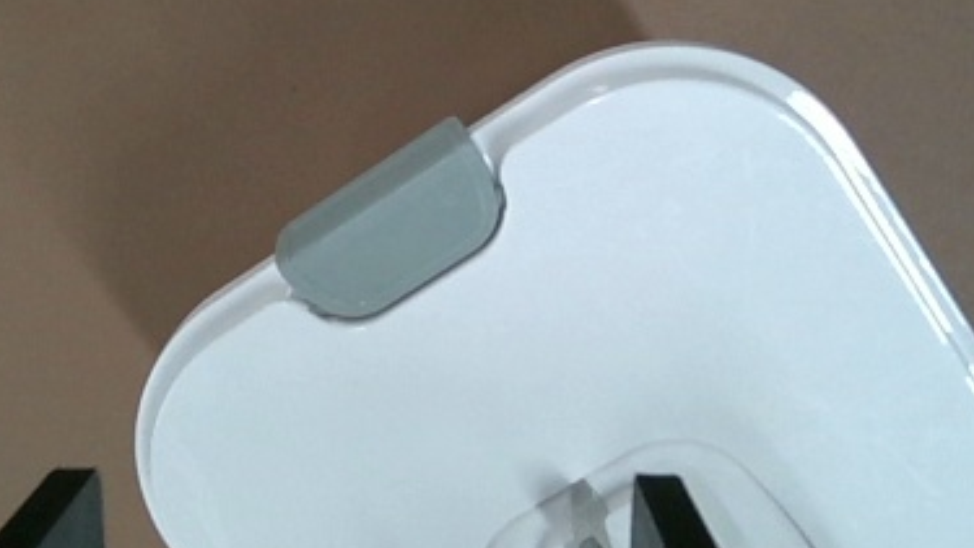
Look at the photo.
Trading the positions of the lid and the grey latch, which of them, the lid or the grey latch, moves to the left? the lid
Which direction of camera yaw, left or right, would bring the lid closer to the middle of the image? right
Trimming the picture strip by strip from its bottom, does the grey latch survive longer than the lid? yes
Cropping away the lower part of the picture bit by bit, which of the grey latch or the lid is the last to remain? the grey latch
